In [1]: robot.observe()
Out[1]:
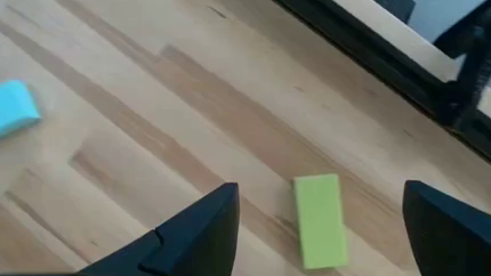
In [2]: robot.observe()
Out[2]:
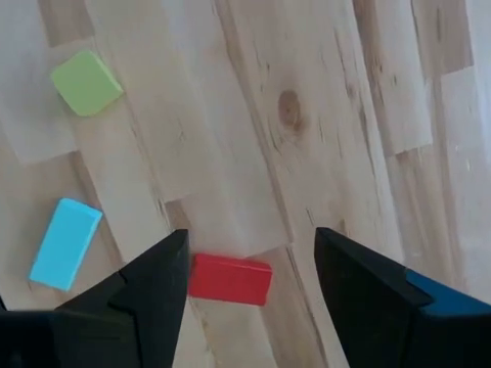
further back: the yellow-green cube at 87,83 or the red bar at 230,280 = The red bar.
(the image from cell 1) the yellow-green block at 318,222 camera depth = 9.9 in.
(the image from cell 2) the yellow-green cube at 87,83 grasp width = 1.3 in.
